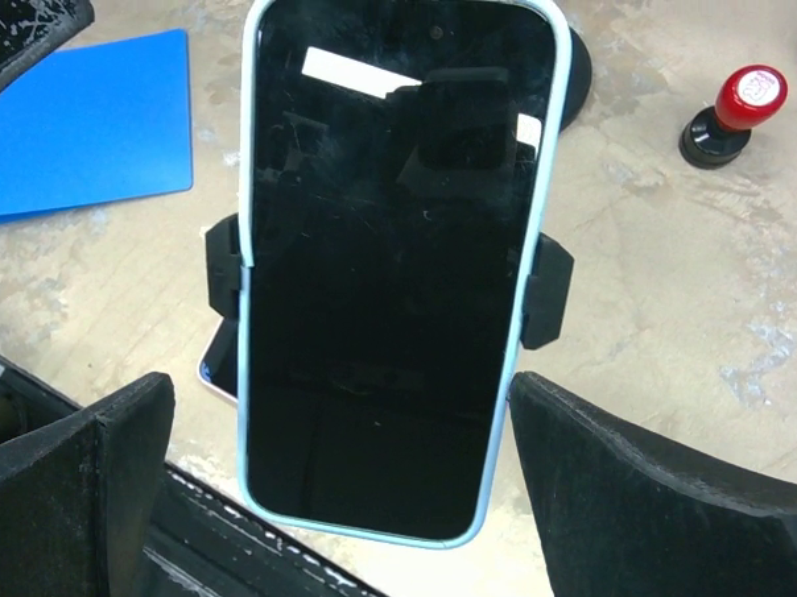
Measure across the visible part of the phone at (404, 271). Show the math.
True size ≈ 7.4 cm
Edges: (242, 269), (527, 274)
Size in pixels = √((527 - 242)² + (274 - 269)²) = 285 px
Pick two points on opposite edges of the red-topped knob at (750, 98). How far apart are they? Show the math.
True size ≈ 3.4 cm
Edges: (733, 75), (766, 120)
Size in pixels = √((766 - 733)² + (120 - 75)²) = 56 px
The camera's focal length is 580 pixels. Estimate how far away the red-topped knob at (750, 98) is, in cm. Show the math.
Distance from the camera = focal length × true size / size in pixels = 580 × 3.4 / 56 = 35.2 cm
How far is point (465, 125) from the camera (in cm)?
13.6
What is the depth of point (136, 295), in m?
0.490
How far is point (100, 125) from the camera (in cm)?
52.1
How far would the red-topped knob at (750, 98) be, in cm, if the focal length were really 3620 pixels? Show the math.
Distance from the camera = focal length × true size / size in pixels = 3620 × 3.4 / 56 = 219.8 cm
